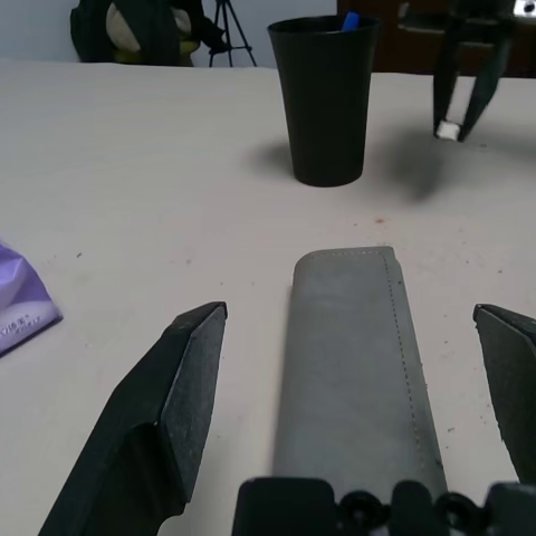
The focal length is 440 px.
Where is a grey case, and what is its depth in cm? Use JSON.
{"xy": [356, 429], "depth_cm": 15.3}
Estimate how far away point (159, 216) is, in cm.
33.8
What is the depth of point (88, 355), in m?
0.23
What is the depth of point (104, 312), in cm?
25.2
